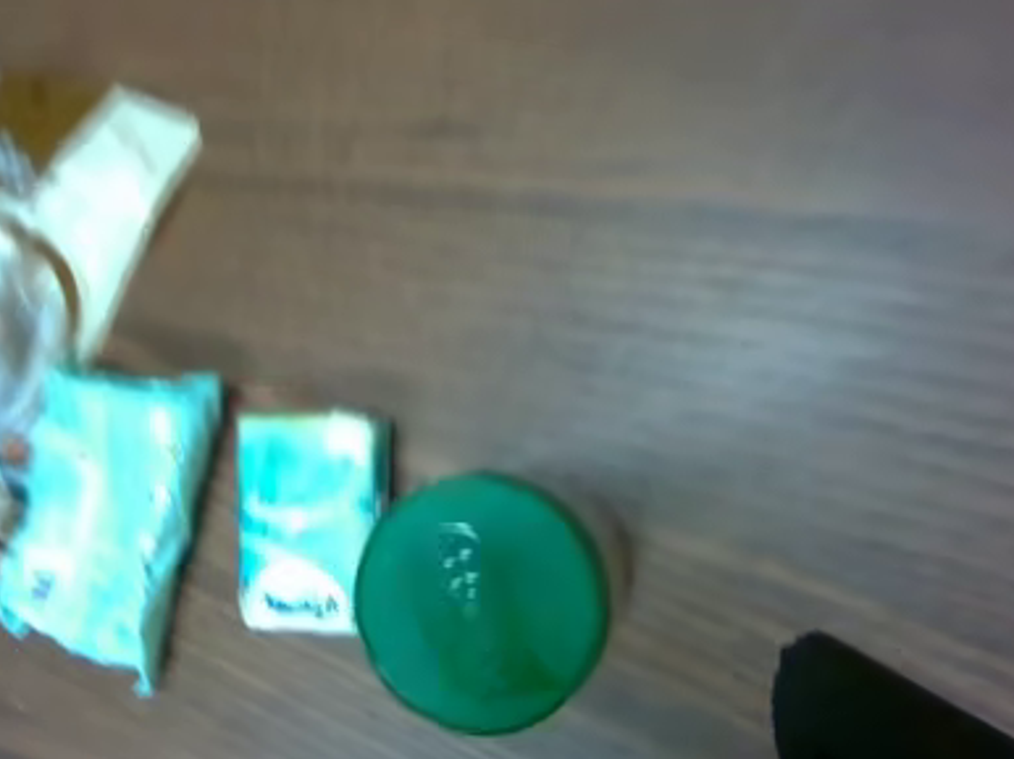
- From this photo, how wide is the green lid (millimetres)? Format: JSON
- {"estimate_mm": 64}
- What is the Euclidean distance between the teal box located at <311, 455> and the green lid located at <482, 579> (millimetres)? Format: JSON
- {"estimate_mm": 97}
- What's the distance to the green lid from the camera position (millimetres)? Format: JSON
- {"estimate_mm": 218}
